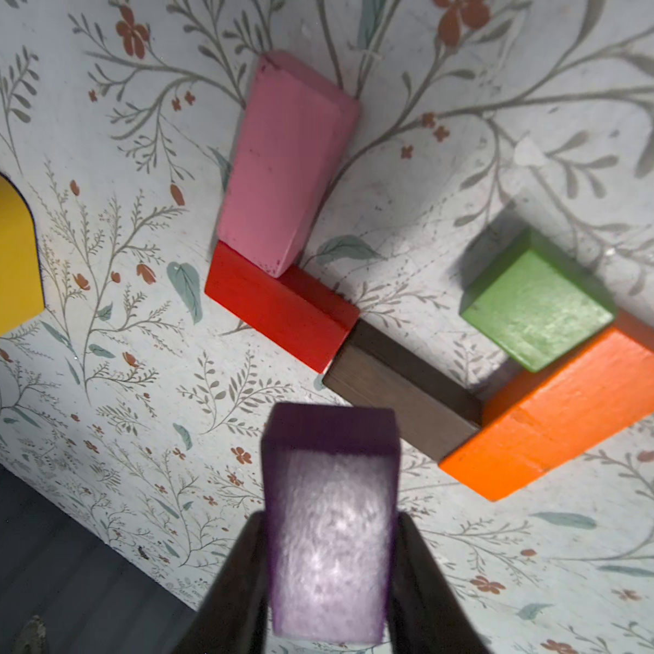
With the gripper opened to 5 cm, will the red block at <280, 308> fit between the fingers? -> yep
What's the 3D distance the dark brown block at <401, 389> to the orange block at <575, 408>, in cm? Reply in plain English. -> A string stretched from the dark brown block at <401, 389> to the orange block at <575, 408> would measure 5.9 cm.
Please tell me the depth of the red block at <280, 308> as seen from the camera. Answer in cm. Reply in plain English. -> The red block at <280, 308> appears at a camera distance of 14.7 cm.
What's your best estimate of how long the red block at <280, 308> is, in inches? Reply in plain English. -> The overall length of the red block at <280, 308> works out to 2.4 in.
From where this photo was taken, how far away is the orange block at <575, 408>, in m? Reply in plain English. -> The camera is separated from the orange block at <575, 408> by 0.123 m.
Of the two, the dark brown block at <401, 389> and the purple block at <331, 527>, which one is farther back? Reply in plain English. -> Checking the dark brown block at <401, 389> against the purple block at <331, 527>, the farther from the camera turns out to be the dark brown block.
